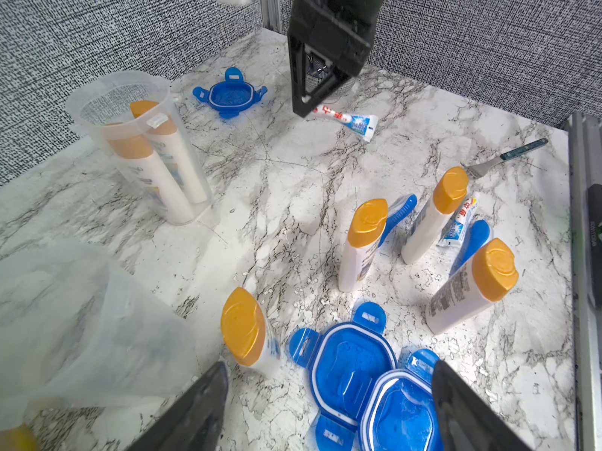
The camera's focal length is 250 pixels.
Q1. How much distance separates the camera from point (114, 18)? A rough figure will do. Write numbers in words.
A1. Forty-two centimetres

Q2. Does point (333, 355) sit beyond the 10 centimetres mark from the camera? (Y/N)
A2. Y

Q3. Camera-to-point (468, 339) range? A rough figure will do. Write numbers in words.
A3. Twenty-five centimetres

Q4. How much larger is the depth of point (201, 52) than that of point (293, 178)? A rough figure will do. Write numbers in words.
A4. Eighteen centimetres

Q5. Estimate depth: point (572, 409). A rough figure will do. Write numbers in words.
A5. Twenty-one centimetres

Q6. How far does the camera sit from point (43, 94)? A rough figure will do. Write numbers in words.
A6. Thirty-nine centimetres

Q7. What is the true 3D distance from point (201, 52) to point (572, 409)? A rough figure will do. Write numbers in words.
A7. Seventy-five centimetres

